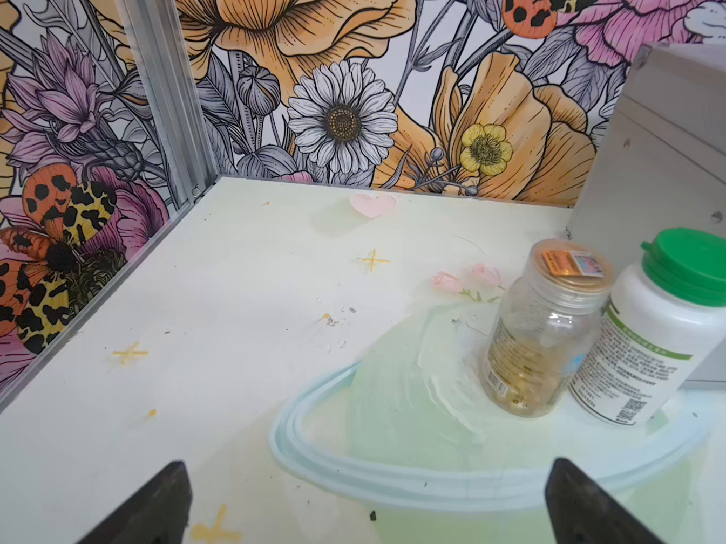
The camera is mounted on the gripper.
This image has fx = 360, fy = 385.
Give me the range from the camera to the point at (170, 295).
Close to 29.6 centimeters.
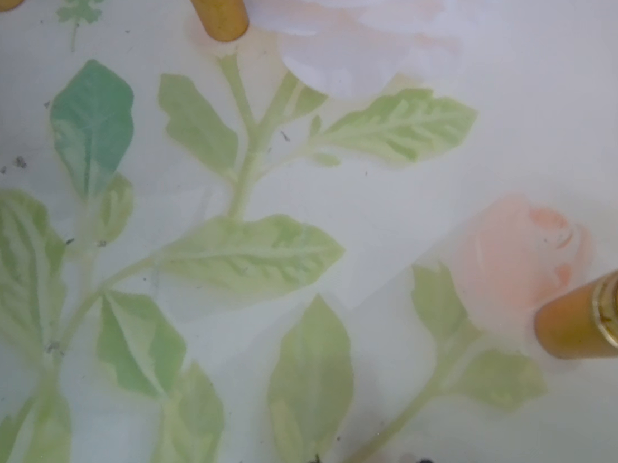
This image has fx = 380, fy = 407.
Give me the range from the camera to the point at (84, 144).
Close to 15.4 centimeters.
